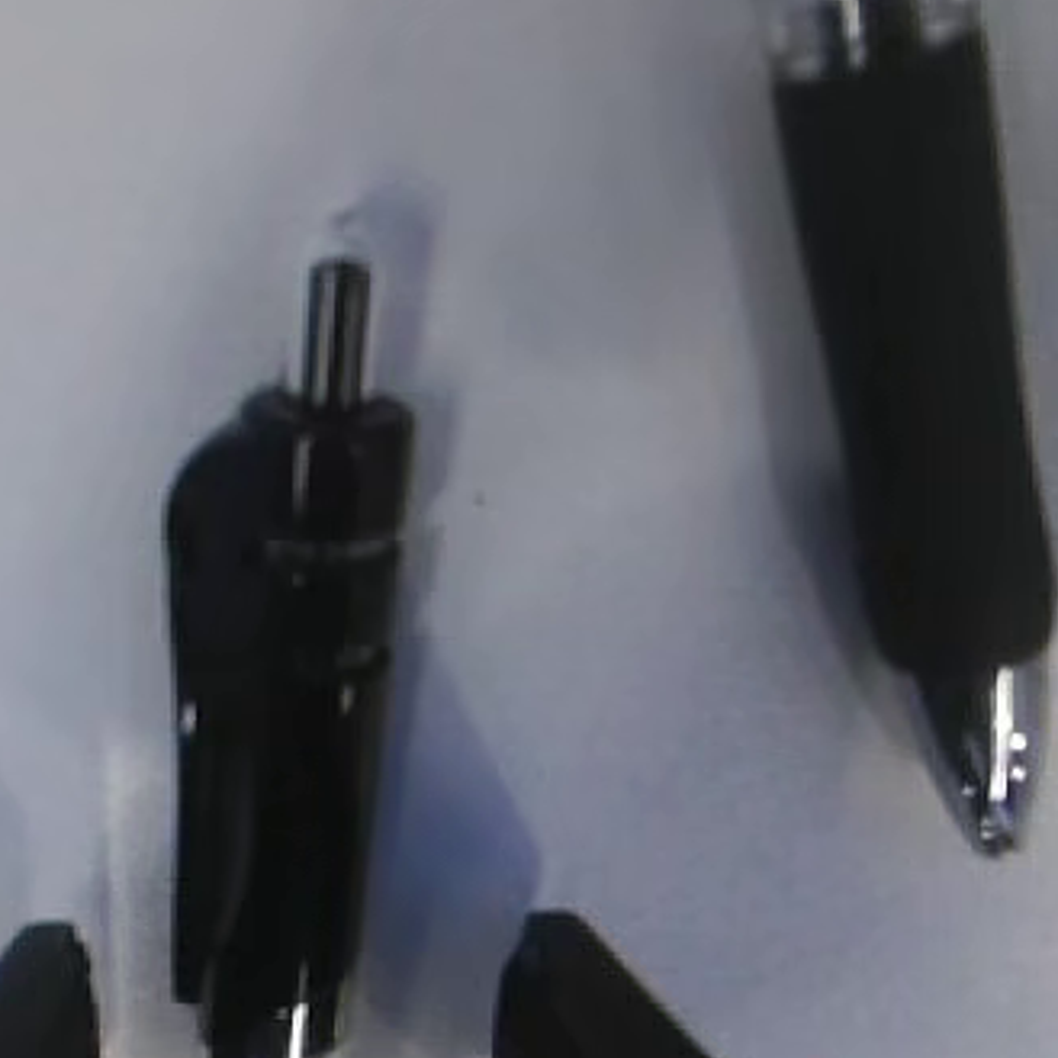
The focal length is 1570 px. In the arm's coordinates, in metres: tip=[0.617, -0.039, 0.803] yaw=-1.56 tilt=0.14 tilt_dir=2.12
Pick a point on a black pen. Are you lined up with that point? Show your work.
Black pen: at (876, 33)
Going straight down, the gripper lands at: (283, 963)
Offset right in the image: about 0.033 m
Offset up in the image: about 0.068 m
Image right, in the arm's axes = (cos(yaw), sin(yaw)) = (cos(-1.56), sin(-1.56)) = (0.011, -1.000)
Image up, in the arm's axes = (-sin(yaw), cos(yaw)) = (1.000, 0.011)
Move = offset right * image right + offset up * image up = 0.033 * (0.011, -1.000) + 0.068 * (1.000, 0.011) = (0.068, -0.032) m
Target = tip + move = (0.617, -0.039) + (0.068, -0.032) = (0.685, -0.071) m
Distance to move = sqrt(0.068^2 + (-0.032)^2) = 0.075 m
Lined up (within 0.02 m)? 0.075 >= 0.02, so no
